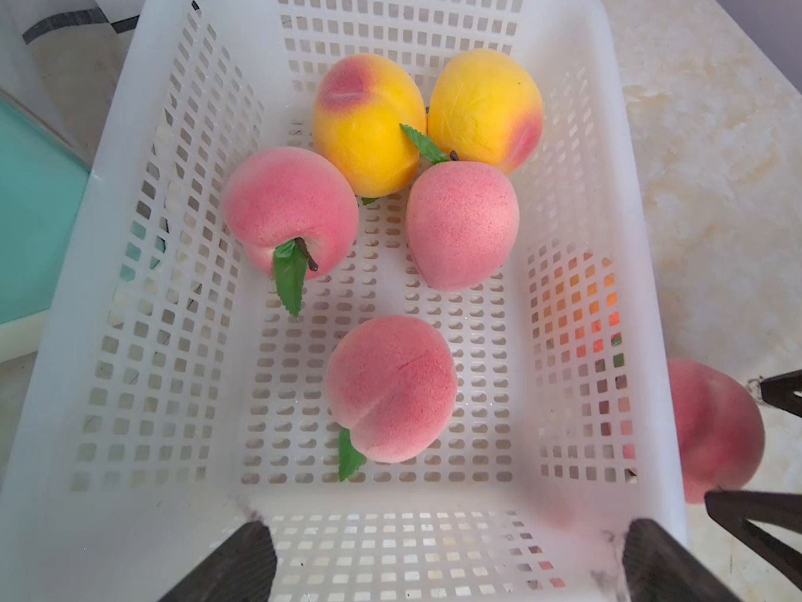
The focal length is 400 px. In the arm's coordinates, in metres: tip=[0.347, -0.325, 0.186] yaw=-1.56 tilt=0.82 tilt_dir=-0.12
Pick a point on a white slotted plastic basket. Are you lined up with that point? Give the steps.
White slotted plastic basket: at (449, 560)
Where the gripper would land if it went straight down: (408, 503)
Offset right in the picture: about 0.017 m
Offset up in the picture: about -0.019 m
Picture right, in the arm's axes = (cos(yaw), sin(yaw)) = (cos(-1.56), sin(-1.56)) = (0.011, -1.000)
Picture up, in the arm's axes = (-sin(yaw), cos(yaw)) = (1.000, 0.011)
Move = offset right * picture right + offset up * picture up = 0.017 * (0.011, -1.000) + (-0.019) * (1.000, 0.011) = (-0.019, -0.017) m
Goal = tip + move = (0.347, -0.325) + (-0.019, -0.017) = (0.328, -0.342) m
Distance to move = sqrt((-0.019)^2 + (-0.017)^2) = 0.025 m
Lined up (within 0.02 m)? 0.025 >= 0.02, so no
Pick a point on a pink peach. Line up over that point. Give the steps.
Pink peach: at (389, 375)
Where the gripper would land if it went straight down: (408, 503)
Offset right in the picture: about -0.013 m
Offset up in the picture: about 0.057 m
Picture right, in the arm's axes = (cos(yaw), sin(yaw)) = (cos(-1.56), sin(-1.56)) = (0.011, -1.000)
Picture up, in the arm's axes = (-sin(yaw), cos(yaw)) = (1.000, 0.011)
Move = offset right * picture right + offset up * picture up = -0.013 * (0.011, -1.000) + 0.057 * (1.000, 0.011) = (0.057, 0.014) m
Goal = tip + move = (0.347, -0.325) + (0.057, 0.014) = (0.404, -0.311) m
Distance to move = sqrt(0.057^2 + 0.014^2) = 0.059 m
Lined up before the move (within 0.02 m)? 0.059 >= 0.02, so no
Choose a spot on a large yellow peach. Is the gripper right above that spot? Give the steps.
Large yellow peach: at (370, 99)
Where the gripper would land if it went straight down: (408, 503)
Offset right in the picture: about -0.032 m
Offset up in the picture: about 0.213 m
Picture right, in the arm's axes = (cos(yaw), sin(yaw)) = (cos(-1.56), sin(-1.56)) = (0.011, -1.000)
Picture up, in the arm's axes = (-sin(yaw), cos(yaw)) = (1.000, 0.011)
Move = offset right * picture right + offset up * picture up = -0.032 * (0.011, -1.000) + 0.213 * (1.000, 0.011) = (0.213, 0.034) m
Goal = tip + move = (0.347, -0.325) + (0.213, 0.034) = (0.560, -0.291) m
Distance to move = sqrt(0.213^2 + 0.034^2) = 0.216 m
Lined up (within 0.02 m)? 0.216 >= 0.02, so no
